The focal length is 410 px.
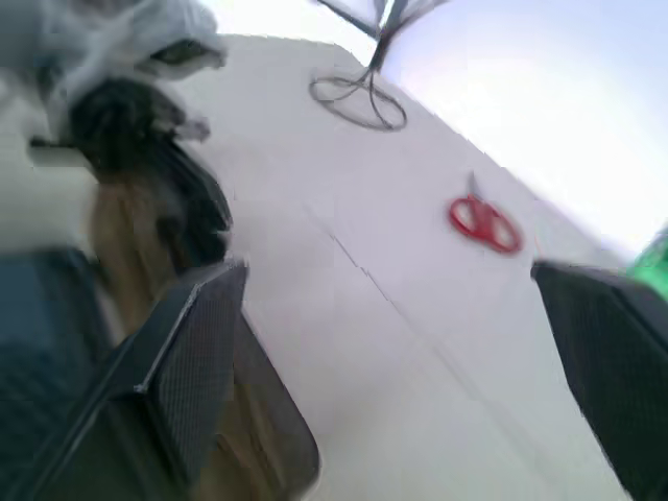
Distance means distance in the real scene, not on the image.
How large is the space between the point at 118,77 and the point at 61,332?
0.135m

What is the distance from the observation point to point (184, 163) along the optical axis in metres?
0.214

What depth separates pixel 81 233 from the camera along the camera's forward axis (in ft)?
0.849

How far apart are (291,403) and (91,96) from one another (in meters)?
0.191

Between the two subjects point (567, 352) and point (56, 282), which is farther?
point (56, 282)

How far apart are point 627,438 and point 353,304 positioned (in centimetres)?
25.3

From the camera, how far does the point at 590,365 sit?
0.259 feet

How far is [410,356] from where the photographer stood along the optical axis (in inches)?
11.93

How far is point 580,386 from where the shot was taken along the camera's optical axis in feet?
0.269

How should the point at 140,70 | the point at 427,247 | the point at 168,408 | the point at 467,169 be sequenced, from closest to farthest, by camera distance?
1. the point at 168,408
2. the point at 140,70
3. the point at 427,247
4. the point at 467,169

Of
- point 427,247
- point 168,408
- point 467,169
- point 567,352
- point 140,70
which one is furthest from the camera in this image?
point 467,169

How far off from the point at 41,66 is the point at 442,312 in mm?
320

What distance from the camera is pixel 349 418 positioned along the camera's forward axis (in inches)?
9.59

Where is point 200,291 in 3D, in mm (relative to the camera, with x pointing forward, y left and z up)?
(74, 23, -8)

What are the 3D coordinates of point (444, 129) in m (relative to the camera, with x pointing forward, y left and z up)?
(0.735, -0.206, 0.215)

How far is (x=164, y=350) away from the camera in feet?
0.203

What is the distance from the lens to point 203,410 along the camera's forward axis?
7.3 cm

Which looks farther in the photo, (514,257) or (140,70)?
(514,257)

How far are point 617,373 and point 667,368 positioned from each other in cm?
1.1

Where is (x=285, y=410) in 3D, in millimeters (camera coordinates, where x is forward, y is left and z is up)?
(231, 24, -90)

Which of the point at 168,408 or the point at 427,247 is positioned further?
the point at 427,247

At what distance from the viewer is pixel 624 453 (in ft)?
0.229

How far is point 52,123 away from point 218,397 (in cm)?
19.8
